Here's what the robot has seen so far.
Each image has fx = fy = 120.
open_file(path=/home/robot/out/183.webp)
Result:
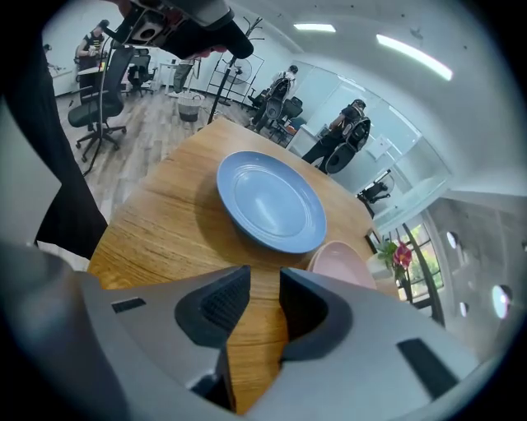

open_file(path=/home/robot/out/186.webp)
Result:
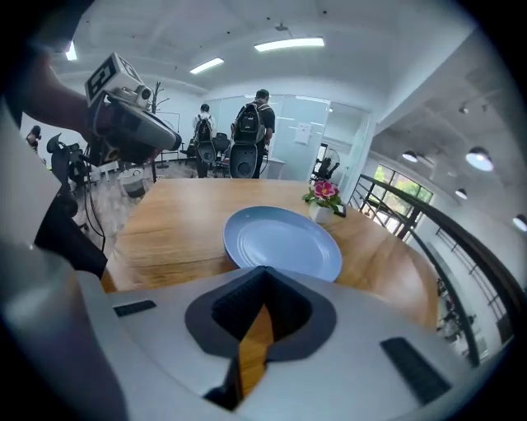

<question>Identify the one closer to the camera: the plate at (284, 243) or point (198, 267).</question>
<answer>point (198, 267)</answer>
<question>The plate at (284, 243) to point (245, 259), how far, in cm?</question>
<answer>10.7 cm</answer>
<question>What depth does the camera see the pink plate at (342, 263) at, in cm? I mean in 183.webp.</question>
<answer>23.5 cm</answer>
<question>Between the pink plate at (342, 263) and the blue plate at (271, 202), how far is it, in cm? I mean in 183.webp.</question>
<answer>20.4 cm</answer>
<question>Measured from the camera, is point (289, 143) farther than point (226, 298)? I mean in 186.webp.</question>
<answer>yes</answer>
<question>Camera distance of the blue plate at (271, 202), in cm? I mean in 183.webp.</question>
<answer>24.8 cm</answer>
